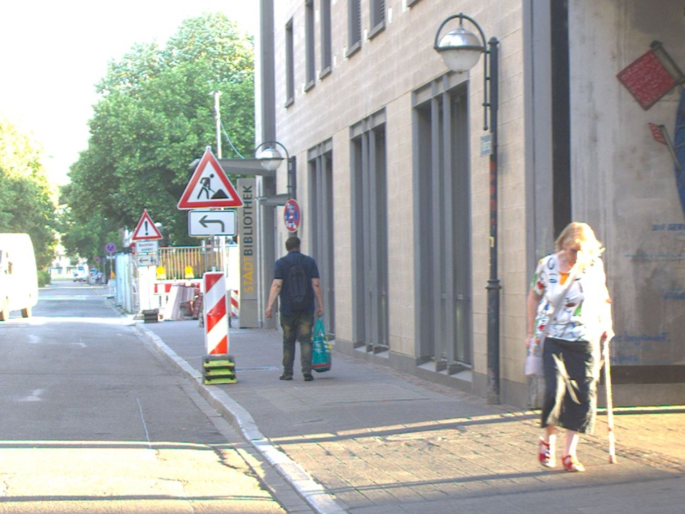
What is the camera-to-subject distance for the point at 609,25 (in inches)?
766

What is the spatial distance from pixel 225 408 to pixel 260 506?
9656mm

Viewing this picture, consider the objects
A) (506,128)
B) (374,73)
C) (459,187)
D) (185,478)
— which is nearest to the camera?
(185,478)

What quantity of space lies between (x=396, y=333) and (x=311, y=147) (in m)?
11.6

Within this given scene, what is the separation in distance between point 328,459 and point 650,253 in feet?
13.3

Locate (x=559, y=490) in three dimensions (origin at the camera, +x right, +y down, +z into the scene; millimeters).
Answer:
(1369, 1466, 13542)

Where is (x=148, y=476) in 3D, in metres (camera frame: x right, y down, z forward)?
(-1.44, 1.62, 15.85)

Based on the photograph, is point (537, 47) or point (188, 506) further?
point (537, 47)

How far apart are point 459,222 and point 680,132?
5.22 meters

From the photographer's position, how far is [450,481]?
14.6m

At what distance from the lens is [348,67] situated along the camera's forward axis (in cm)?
3407

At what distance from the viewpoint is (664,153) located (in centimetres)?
1951

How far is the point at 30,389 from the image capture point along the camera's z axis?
85.0 ft

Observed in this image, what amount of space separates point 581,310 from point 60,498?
3.68 m

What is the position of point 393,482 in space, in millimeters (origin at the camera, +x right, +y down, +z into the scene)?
(354, 1549, 14819)

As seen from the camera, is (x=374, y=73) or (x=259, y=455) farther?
(x=374, y=73)

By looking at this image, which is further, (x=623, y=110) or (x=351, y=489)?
(x=623, y=110)

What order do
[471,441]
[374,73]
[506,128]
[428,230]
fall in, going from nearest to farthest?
[471,441], [506,128], [428,230], [374,73]

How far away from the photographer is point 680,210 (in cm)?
1951

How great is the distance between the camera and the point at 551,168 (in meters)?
19.4

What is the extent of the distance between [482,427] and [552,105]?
3.02 meters

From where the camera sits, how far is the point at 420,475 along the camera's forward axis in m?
15.2

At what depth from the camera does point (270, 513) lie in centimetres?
1353
